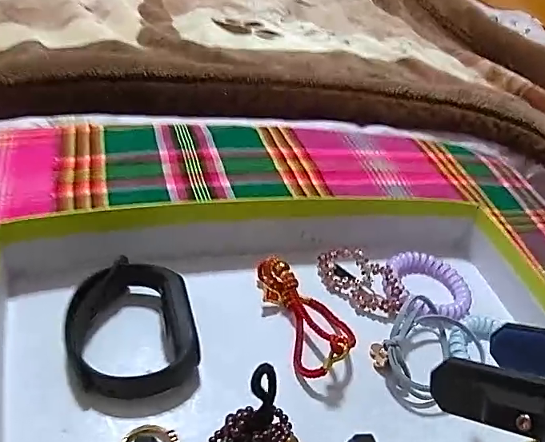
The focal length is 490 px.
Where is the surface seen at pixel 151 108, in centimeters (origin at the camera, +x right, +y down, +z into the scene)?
(-11.6, -11.4, 46.5)

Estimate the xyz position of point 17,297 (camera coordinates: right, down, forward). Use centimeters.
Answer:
(-11.9, 3.2, 20.6)

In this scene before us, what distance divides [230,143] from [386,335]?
0.600 ft

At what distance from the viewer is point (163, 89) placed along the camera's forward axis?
0.468 m

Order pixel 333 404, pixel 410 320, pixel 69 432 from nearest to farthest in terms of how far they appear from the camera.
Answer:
pixel 69 432 → pixel 333 404 → pixel 410 320

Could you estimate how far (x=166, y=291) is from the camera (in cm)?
20.2

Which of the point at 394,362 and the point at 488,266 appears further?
the point at 488,266

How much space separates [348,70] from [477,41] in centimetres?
63.6

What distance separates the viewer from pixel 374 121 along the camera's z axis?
538 mm

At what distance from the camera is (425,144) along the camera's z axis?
1.388 ft

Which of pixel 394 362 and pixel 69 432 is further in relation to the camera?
pixel 394 362

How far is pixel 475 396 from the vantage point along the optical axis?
0.451ft

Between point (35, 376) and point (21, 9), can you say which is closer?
point (35, 376)

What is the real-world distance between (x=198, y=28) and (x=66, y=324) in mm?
721

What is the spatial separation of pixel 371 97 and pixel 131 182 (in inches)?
13.24

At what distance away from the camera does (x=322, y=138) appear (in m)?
0.386

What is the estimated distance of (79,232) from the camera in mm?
217

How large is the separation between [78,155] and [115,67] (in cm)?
19.4

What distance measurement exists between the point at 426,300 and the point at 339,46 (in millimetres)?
726

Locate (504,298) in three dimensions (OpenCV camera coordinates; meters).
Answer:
(0.142, 0.042, 0.275)

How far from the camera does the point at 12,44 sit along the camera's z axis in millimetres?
600

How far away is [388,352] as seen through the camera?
21.0cm

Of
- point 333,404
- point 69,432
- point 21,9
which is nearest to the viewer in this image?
point 69,432
